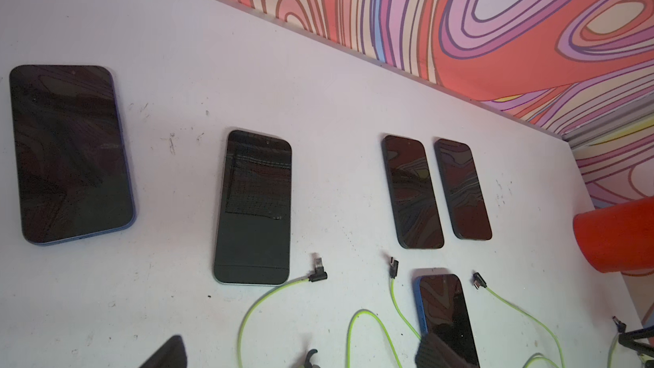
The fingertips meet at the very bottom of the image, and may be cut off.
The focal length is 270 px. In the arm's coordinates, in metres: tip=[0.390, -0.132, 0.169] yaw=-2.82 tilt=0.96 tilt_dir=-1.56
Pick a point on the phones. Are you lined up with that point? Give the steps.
Phones: pixel (68, 151)
Where the gripper would land if lowered vertically: (225, 338)
Error right in the picture ≈ -0.143 m
Error up in the picture ≈ 0.132 m
Picture right, in the arm's axes = (cos(yaw), sin(yaw)) = (cos(-2.82), sin(-2.82)) = (-0.949, -0.316)
Picture up, in the arm's axes = (-sin(yaw), cos(yaw)) = (0.316, -0.949)
Move = error right × picture right + error up × picture up = -0.143 × (-0.949, -0.316) + 0.132 × (0.316, -0.949) = (0.177, -0.080) m
Goal = tip + move = (0.390, -0.132) + (0.177, -0.080) = (0.567, -0.212) m
Length of the move = √(0.177² + (-0.080)²) = 0.194 m
Lined up (within 0.02 m)? 0.194 ≥ 0.02, so no
